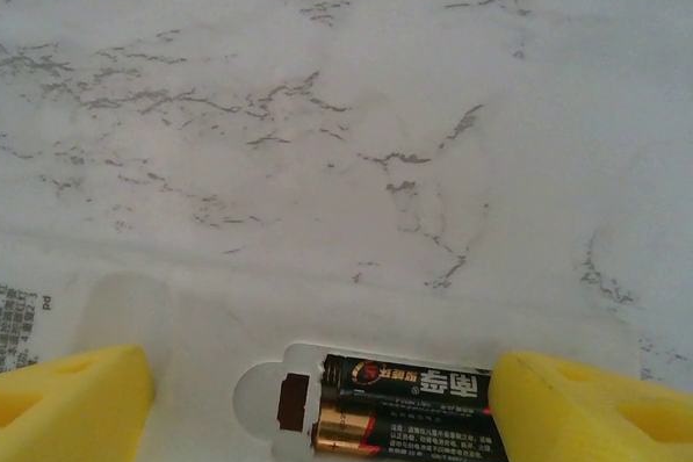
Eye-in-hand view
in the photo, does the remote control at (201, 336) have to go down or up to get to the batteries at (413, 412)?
Down.
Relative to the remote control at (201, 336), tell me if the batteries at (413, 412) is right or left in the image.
Right.
